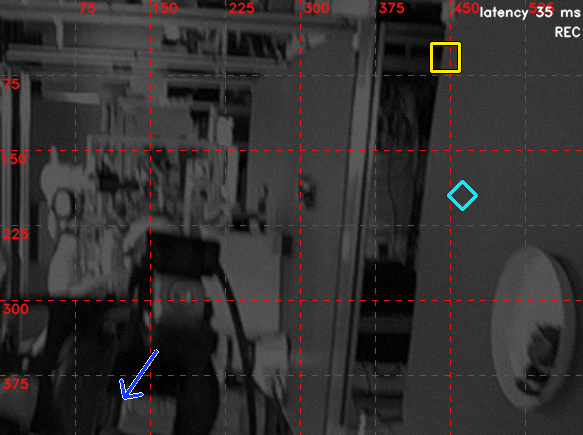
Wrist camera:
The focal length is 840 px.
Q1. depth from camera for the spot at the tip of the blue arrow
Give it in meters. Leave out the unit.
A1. 0.36

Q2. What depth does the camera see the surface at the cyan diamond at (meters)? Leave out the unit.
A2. 1.27

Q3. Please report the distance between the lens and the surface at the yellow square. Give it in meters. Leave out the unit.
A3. 1.38

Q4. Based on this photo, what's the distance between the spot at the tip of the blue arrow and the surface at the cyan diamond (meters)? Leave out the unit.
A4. 0.96

